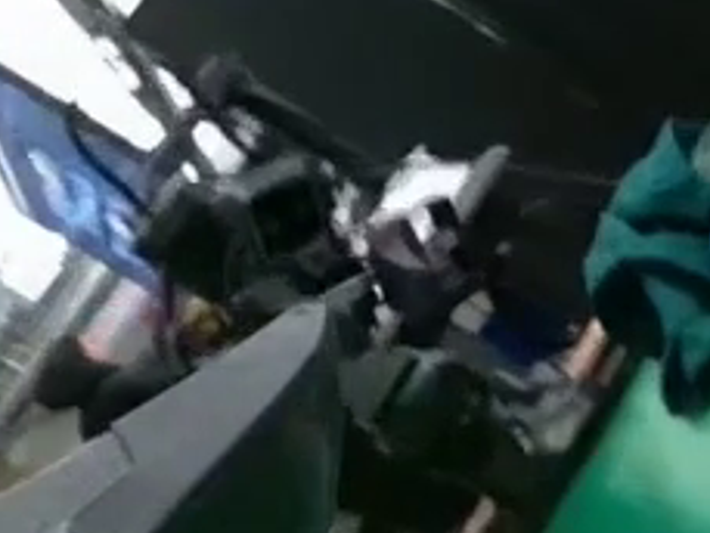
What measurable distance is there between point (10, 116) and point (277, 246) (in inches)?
30.35

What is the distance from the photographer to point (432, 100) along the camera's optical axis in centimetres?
267.7

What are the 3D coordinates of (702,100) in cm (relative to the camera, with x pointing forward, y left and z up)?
(250.5, -90.9, 43.2)

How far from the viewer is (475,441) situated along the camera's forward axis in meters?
0.778

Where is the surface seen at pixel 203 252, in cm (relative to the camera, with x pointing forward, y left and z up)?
(62.3, 8.9, 1.0)

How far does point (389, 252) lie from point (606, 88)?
84.54 inches

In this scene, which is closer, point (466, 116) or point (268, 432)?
point (268, 432)

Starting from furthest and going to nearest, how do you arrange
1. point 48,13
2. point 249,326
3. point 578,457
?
1. point 48,13
2. point 578,457
3. point 249,326

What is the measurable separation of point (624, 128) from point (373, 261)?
7.073 ft

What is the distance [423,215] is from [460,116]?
2111mm

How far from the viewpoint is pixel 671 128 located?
0.741 m

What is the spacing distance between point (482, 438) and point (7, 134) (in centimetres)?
82.3

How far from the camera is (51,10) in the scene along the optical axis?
13.974ft

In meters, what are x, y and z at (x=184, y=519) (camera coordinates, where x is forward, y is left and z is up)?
(0.067, 0.011, -0.016)

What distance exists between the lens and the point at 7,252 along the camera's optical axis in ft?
14.421

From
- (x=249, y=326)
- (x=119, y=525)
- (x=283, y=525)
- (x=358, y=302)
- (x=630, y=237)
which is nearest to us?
(x=119, y=525)

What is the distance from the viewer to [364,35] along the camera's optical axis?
8.777 feet

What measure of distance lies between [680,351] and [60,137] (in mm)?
860

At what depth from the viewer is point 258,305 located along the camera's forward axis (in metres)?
0.534

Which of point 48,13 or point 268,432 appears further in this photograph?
point 48,13

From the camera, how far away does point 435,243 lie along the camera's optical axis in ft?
1.969

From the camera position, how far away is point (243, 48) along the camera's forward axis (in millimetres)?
2748

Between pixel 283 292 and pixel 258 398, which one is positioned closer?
pixel 258 398
